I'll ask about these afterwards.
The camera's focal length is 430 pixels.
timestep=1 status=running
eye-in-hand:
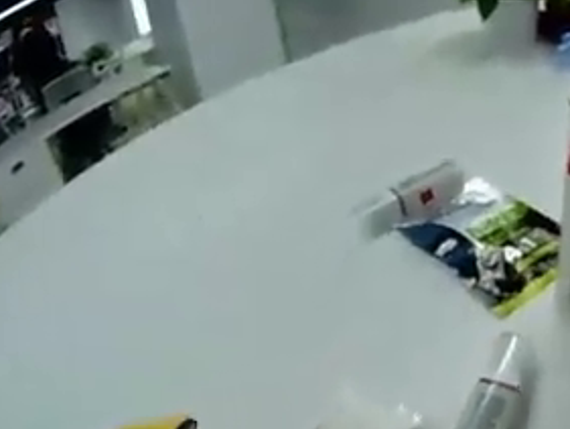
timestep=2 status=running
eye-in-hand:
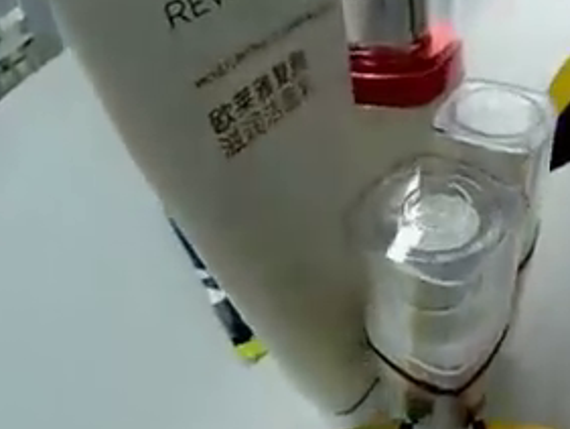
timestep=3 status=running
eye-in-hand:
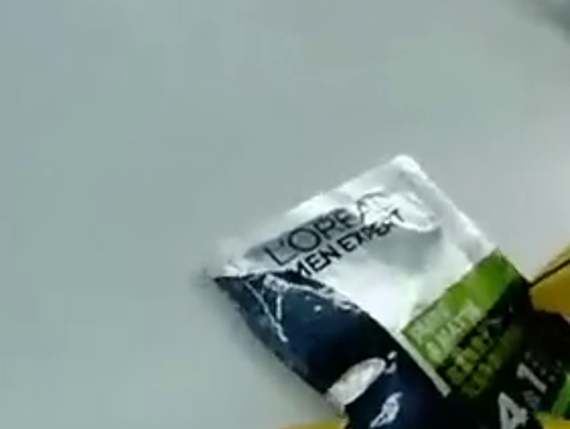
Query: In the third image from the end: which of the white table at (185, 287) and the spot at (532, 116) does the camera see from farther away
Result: the spot at (532, 116)
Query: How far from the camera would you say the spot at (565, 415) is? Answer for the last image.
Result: 5.0 in
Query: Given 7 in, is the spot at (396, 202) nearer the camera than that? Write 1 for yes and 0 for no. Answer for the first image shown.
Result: 0
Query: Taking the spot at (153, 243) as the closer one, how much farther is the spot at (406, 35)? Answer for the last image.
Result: 6.6 in
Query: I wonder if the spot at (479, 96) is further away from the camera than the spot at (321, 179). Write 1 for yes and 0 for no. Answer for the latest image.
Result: 1
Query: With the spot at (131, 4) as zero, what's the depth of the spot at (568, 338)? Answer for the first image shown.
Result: -182.5 in
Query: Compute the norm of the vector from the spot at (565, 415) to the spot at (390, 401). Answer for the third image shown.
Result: 3.0 in
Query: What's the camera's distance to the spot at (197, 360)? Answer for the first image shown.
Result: 13.9 in
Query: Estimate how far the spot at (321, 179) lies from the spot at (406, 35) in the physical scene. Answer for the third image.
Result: 7.9 in
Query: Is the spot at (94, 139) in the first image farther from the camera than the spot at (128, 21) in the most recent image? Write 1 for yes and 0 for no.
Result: 1
